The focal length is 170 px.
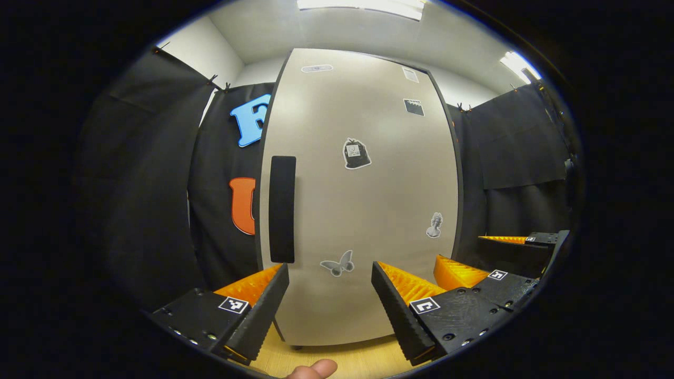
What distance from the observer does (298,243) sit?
9.07 inches

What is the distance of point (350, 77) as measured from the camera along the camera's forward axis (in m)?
0.263

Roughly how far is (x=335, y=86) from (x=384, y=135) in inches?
5.65

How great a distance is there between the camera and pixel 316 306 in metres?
0.225

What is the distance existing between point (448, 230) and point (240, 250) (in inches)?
30.46

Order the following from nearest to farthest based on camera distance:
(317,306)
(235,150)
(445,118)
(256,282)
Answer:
(256,282)
(317,306)
(445,118)
(235,150)

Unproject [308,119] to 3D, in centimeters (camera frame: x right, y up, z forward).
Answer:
(-4.4, 13.1, 24.7)

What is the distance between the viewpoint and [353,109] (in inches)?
10.06

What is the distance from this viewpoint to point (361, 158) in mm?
249

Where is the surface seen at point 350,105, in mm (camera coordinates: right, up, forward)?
(25, 167, 256)

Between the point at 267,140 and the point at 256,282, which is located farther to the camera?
the point at 267,140

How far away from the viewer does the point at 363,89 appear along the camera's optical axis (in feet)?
0.859

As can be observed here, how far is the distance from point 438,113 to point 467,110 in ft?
3.166

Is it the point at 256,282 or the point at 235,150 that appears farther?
the point at 235,150

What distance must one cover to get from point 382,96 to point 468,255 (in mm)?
1044

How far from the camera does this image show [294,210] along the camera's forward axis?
23.3 cm

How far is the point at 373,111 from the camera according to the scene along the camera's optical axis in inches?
10.18
